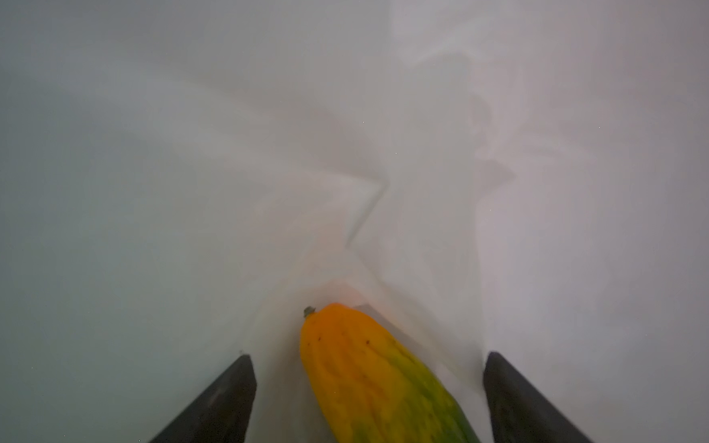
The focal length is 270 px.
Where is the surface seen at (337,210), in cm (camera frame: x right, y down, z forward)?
(-1.1, -0.7, 17.8)

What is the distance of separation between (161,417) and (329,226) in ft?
0.366

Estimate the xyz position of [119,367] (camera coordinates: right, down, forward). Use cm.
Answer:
(-9.8, 5.6, 11.8)

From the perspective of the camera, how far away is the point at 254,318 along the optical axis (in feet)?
0.455

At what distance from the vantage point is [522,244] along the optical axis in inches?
8.20

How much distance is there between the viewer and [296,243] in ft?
0.528

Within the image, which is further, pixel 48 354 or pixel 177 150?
pixel 177 150

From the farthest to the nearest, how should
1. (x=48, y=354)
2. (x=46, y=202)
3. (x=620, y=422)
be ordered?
(x=620, y=422) > (x=46, y=202) > (x=48, y=354)

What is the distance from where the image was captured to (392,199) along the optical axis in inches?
7.65

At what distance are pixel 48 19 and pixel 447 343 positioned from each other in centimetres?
31.4

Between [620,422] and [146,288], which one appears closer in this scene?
[146,288]

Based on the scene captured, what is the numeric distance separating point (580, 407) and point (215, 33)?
0.359 metres

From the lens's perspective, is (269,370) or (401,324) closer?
(269,370)

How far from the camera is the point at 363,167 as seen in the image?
7.85 inches

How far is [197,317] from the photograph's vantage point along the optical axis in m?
0.132

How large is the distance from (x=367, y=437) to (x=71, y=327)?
12.8cm

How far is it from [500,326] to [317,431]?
128mm

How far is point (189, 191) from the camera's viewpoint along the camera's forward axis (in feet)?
0.512

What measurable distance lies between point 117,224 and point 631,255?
37.2 centimetres

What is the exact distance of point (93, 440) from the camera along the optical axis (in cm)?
10.8

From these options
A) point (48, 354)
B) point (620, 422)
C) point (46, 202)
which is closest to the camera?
point (48, 354)

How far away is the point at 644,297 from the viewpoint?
0.222 meters

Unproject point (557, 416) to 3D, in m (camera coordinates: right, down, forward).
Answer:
(0.051, 0.045, 0.066)
